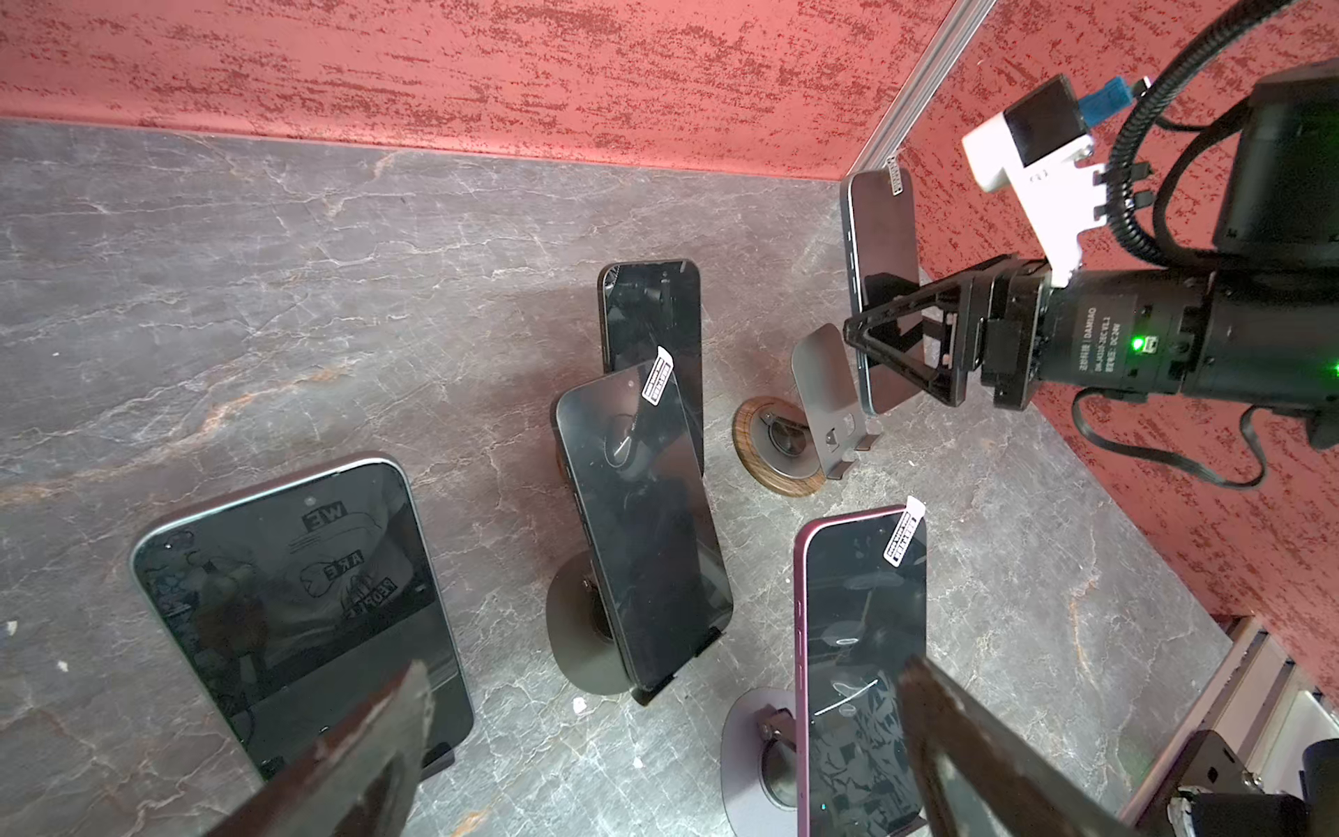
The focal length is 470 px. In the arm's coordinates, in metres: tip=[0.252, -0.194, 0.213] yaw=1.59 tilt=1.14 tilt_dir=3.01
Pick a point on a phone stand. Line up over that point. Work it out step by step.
Phone stand: pixel (760, 722)
Going straight down, the gripper lands at: (538, 756)
Error right in the image ≈ 0.134 m
Error up in the image ≈ 0.018 m
Image right, in the arm's axes = (cos(yaw), sin(yaw)) = (cos(1.59), sin(1.59)) = (-0.019, 1.000)
Image up, in the arm's axes = (-sin(yaw), cos(yaw)) = (-1.000, -0.019)
Move = error right × image right + error up × image up = 0.134 × (-0.019, 1.000) + 0.018 × (-1.000, -0.019) = (-0.021, 0.134) m
Target = tip + move = (0.252, -0.194) + (-0.021, 0.134) = (0.231, -0.060) m
Distance to move = √((-0.021)² + 0.134²) = 0.136 m
Lined up to begin with (within 0.02 m)? 0.136 ≥ 0.02, so no
